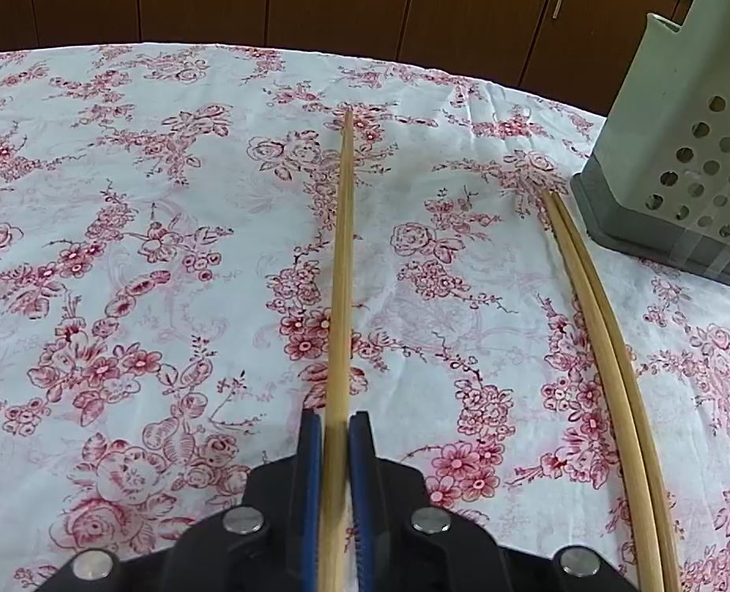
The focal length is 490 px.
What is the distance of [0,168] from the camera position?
0.582ft

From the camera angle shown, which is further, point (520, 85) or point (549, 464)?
point (520, 85)

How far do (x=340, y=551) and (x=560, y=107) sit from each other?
0.327 metres

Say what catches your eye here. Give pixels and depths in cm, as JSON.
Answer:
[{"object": "pale green perforated holder", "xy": [719, 137], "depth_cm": 16.0}, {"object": "chopstick", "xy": [345, 270], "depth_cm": 16.8}, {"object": "red-and-white floral cloth", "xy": [17, 270], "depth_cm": 14.3}]

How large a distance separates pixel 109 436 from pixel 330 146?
6.40 inches

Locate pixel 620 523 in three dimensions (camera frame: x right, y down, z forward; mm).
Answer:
(81, 70, 124)

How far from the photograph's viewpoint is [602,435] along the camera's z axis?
0.474 ft

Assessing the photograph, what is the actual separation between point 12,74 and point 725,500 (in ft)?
1.488

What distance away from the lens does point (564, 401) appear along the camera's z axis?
151 millimetres

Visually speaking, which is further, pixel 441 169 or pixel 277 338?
pixel 441 169

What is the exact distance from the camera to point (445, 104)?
27.5 centimetres

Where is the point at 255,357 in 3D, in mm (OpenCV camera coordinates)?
(-33, 18, 142)

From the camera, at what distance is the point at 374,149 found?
227mm

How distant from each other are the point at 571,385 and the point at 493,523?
0.060 metres

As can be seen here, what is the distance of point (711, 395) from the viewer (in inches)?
6.50

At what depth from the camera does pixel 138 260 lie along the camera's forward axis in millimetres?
157

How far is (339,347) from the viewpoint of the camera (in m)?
0.145

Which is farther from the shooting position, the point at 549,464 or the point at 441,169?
the point at 441,169
